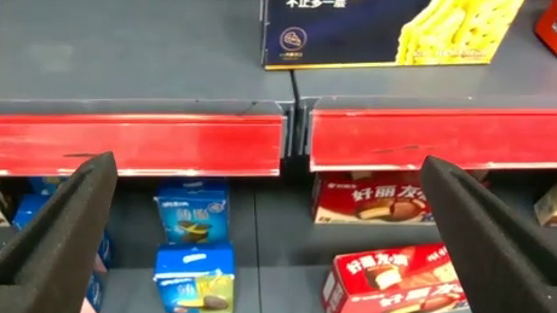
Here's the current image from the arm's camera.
Looking at the surface at (181, 201) and the dark blue box seen at (403, 10), what sits nearer the lens is the dark blue box seen at (403, 10).
The camera depth at the surface at (395, 309) is 53.6 cm.
The real-world distance between the surface at (395, 309) and the dark blue box seen at (403, 10) is approximately 41.4 cm.
Measured from the camera, the surface at (3, 161) is 24.6 cm away.
The surface at (1, 100) appears at a camera distance of 23.7 cm.
